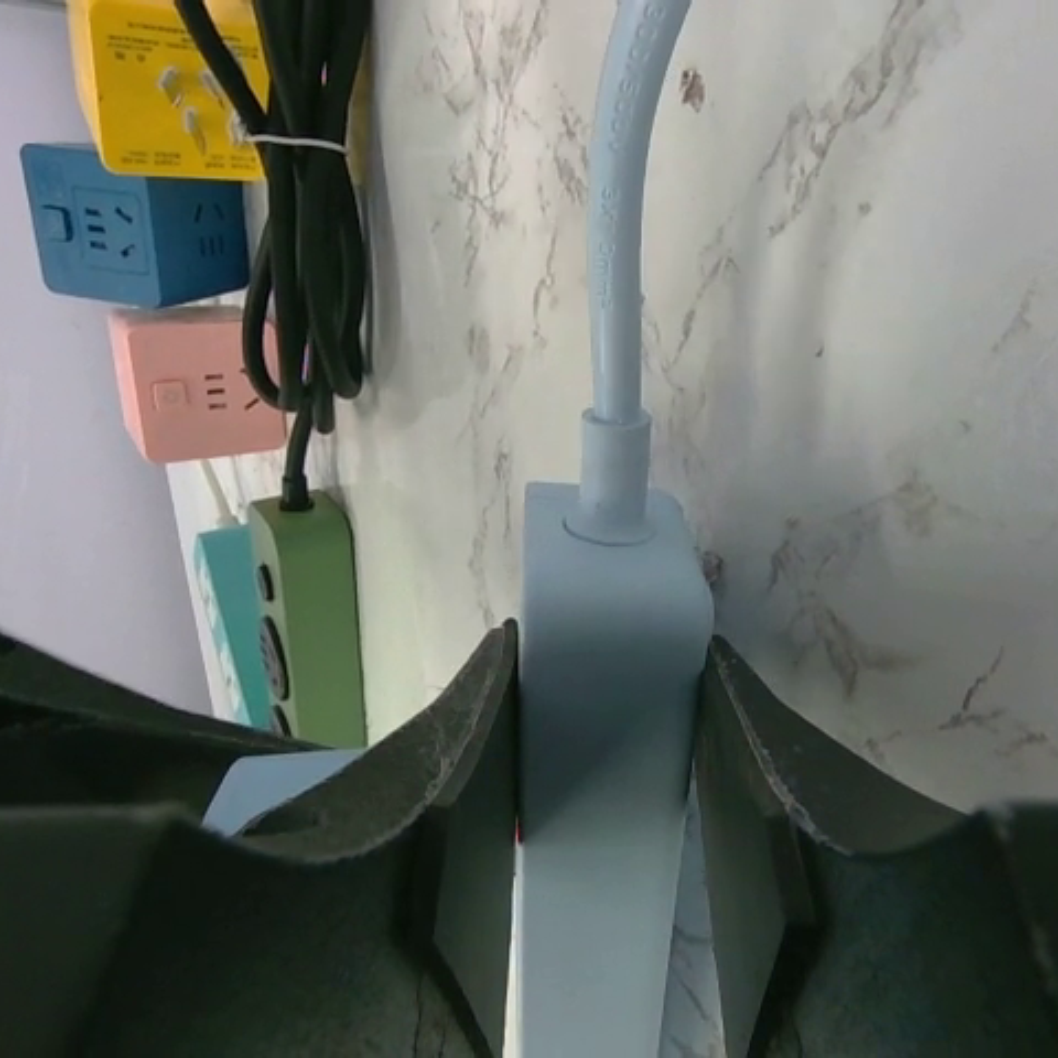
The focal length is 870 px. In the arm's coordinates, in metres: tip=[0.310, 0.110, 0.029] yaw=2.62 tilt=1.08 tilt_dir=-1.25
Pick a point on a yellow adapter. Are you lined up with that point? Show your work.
Yellow adapter: pixel (157, 91)
Spot straight below the gripper: (712, 625)
Gap right in the picture ~ -0.251 m
Gap up in the picture ~ 0.137 m
Picture right, in the arm's axes = (cos(yaw), sin(yaw)) = (cos(2.62), sin(2.62)) = (-0.867, 0.498)
Picture up, in the arm's axes = (-sin(yaw), cos(yaw)) = (-0.498, -0.867)
Move = gap right * picture right + gap up * picture up = -0.251 * (-0.867, 0.498) + 0.137 * (-0.498, -0.867) = (0.149, -0.244) m
Goal = tip + move = (0.310, 0.110) + (0.149, -0.244) = (0.459, -0.134) m
Length of the move = sqrt(0.149**2 + (-0.244)**2) = 0.286 m
Lined up (within 0.02 m)? 0.286 >= 0.02, so no
